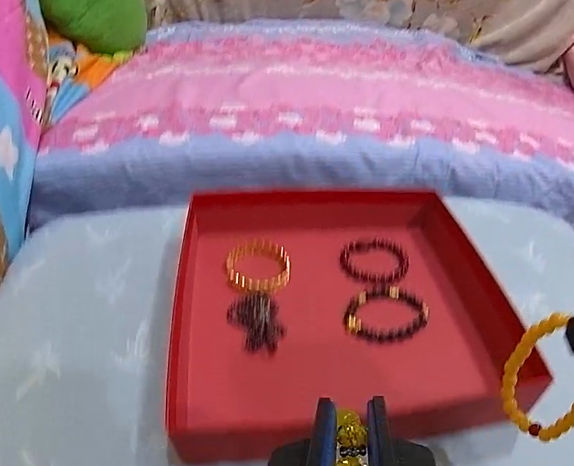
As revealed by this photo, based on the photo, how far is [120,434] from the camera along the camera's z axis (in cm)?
24.6

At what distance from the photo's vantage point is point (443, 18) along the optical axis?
1.111 meters

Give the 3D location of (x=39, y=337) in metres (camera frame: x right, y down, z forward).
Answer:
(-0.211, 0.077, 0.308)

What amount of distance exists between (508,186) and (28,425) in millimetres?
595

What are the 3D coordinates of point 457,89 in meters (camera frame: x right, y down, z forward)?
(0.344, -0.314, 0.813)

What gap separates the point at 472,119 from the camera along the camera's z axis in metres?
0.657

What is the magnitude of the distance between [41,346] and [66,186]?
24.4cm

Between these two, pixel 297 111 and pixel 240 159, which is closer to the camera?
pixel 240 159

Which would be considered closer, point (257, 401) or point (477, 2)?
point (257, 401)

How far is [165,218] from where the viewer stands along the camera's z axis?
0.443m

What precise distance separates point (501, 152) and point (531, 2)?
0.839 meters

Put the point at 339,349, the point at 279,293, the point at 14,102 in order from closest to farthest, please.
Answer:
the point at 339,349
the point at 279,293
the point at 14,102

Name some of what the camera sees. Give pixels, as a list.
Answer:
- gold bracelet (258, 265)
- clear yellow bead bracelet (350, 438)
- red tray (212, 424)

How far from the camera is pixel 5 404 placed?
254 millimetres

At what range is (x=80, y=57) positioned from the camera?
71.2 cm

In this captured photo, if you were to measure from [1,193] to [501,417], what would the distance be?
1.630 ft

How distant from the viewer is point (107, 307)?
0.338 metres

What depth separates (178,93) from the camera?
2.138 ft
